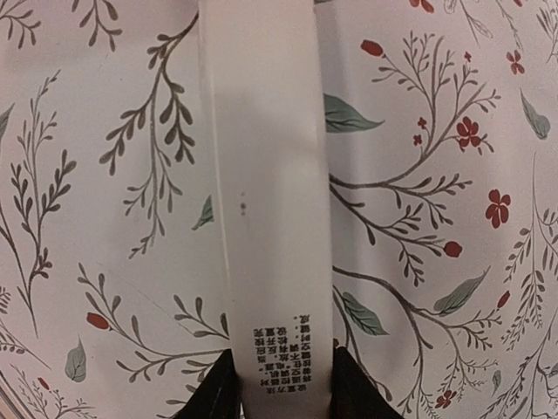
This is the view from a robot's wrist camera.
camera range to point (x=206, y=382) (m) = 0.07
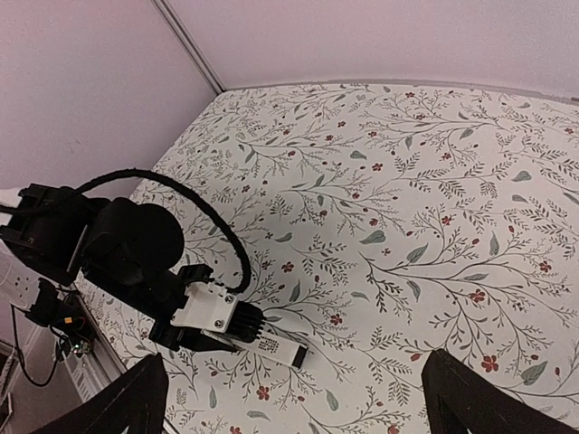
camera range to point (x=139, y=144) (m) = 0.79
